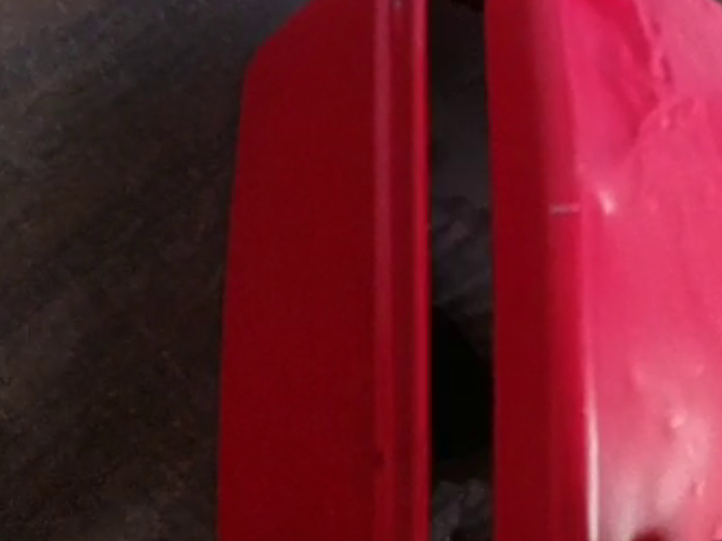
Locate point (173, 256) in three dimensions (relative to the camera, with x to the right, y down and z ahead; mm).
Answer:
(-36, -2, 138)

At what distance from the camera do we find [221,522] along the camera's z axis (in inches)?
4.86

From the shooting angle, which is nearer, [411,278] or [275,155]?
[411,278]

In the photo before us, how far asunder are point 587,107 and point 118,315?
0.294 feet

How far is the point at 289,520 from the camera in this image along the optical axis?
0.342 ft

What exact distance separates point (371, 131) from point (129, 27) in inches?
2.72

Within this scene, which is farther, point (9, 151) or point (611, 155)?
point (9, 151)

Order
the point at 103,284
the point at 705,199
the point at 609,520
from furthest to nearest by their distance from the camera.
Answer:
1. the point at 103,284
2. the point at 705,199
3. the point at 609,520

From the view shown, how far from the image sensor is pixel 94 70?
0.134m

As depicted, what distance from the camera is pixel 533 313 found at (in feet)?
0.289

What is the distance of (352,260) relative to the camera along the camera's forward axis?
0.325 ft

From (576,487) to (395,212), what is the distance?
42 millimetres

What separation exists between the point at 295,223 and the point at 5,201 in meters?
0.055

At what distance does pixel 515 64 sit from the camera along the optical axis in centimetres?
9.5

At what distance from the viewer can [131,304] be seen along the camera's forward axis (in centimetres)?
13.2

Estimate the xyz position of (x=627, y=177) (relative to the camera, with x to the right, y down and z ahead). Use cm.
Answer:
(3.7, -1.3, 9.5)

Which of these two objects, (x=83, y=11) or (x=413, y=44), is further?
(x=83, y=11)

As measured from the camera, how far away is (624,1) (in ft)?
0.340

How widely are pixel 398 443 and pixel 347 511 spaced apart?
0.013 m

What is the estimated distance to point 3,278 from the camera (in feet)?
0.393

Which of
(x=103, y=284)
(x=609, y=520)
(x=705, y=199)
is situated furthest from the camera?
(x=103, y=284)

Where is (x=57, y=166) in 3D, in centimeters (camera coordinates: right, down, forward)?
(-5.7, -1.8, 12.8)

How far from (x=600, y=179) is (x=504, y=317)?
0.073 ft
